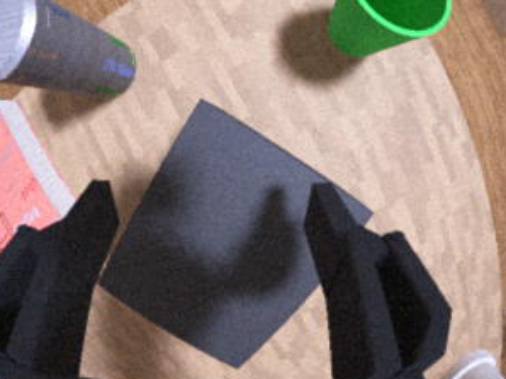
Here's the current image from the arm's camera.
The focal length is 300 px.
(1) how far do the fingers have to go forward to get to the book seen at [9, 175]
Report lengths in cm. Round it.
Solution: I'd say 10 centimeters.
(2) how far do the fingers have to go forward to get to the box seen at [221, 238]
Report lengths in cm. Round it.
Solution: I'd say 3 centimeters.
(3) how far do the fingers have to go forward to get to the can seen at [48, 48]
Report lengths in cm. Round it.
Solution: I'd say 4 centimeters.
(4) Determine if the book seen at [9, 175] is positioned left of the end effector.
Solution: Yes
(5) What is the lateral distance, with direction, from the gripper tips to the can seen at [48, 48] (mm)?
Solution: 84 millimeters to the left, more or less.
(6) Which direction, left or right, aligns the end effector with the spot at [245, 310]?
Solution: Easy: right.
